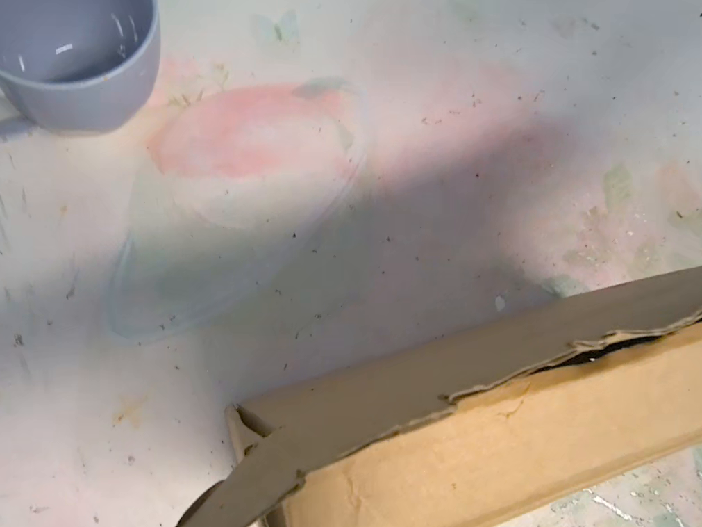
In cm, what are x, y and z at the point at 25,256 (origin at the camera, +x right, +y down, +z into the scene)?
(-22.9, -0.4, 30.7)

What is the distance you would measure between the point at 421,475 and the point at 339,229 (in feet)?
0.774

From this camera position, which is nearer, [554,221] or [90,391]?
[90,391]

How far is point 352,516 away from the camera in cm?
15.3

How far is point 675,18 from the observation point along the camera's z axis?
564 millimetres

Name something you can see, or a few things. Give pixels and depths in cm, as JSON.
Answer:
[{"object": "lilac cup", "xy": [55, 30], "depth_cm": 32.9}]

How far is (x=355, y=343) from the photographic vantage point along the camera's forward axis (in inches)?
13.59

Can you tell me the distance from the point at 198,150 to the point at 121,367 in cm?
16.7

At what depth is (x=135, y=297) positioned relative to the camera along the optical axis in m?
0.316

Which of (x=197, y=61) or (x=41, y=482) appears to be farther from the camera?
(x=197, y=61)

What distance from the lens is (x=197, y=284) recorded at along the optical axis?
33.1cm

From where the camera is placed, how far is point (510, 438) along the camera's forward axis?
0.565ft

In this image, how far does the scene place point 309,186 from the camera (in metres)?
0.382

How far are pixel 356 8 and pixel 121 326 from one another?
34.1 cm

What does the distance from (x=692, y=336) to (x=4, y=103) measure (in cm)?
44.3

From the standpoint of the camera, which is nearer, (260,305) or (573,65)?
(260,305)

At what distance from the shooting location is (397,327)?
1.176 ft

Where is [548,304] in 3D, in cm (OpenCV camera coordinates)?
(15.4, 3.3, 38.5)
